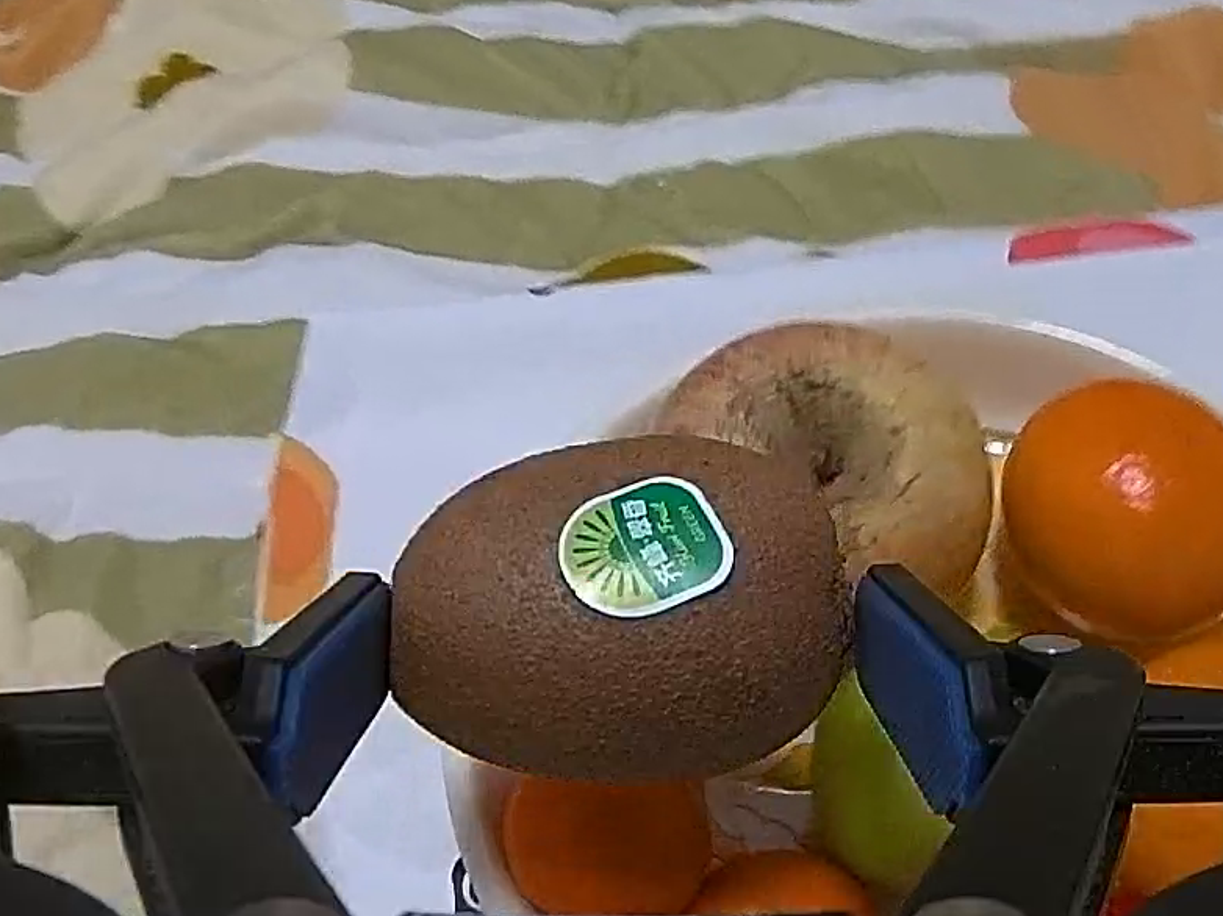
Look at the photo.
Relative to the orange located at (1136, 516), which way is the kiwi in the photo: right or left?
left
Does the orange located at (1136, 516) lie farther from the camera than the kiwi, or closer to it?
farther
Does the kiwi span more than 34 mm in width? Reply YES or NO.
YES
